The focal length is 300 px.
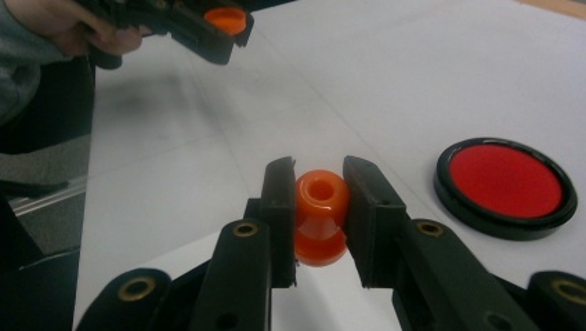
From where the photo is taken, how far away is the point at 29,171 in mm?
1231

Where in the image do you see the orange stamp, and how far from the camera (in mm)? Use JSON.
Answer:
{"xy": [319, 214], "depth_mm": 81}

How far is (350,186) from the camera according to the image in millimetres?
84

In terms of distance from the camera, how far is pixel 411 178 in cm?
19.5

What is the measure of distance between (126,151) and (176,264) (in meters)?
0.123

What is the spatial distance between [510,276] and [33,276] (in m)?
0.388

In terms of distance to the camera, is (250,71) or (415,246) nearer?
(415,246)

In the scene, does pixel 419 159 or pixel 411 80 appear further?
pixel 411 80

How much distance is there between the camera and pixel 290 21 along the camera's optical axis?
393 mm

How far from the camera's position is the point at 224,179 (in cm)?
21.1

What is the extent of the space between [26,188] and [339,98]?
1.342 meters

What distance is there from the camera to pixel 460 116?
23.1cm

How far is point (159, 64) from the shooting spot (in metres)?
0.346

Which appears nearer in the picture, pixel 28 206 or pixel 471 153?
pixel 471 153

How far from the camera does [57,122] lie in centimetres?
113.8

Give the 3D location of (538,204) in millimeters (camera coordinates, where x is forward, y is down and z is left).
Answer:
(157, 21, -130)

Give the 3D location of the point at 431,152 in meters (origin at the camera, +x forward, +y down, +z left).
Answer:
(0.209, -0.009, -0.097)

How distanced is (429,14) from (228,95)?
268 millimetres
